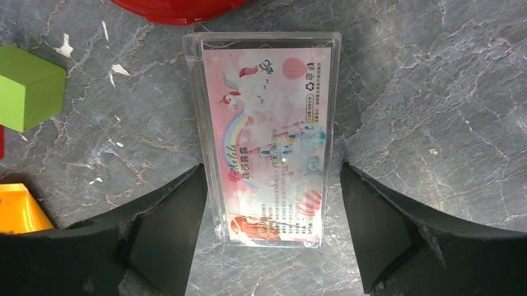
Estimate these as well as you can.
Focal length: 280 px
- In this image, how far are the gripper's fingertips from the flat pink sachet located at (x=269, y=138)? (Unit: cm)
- The separation between the fingertips and the flat pink sachet located at (x=269, y=138) measures 2.8cm.
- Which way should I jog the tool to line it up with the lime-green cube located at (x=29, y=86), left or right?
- From the hand's current position, the lime-green cube located at (x=29, y=86) is to the left.
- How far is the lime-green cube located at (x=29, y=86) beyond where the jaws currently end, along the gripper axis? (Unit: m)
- The approach-axis offset between the TCP and the lime-green cube located at (x=29, y=86) is 0.008m.
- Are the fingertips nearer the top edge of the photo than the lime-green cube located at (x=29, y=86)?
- No.
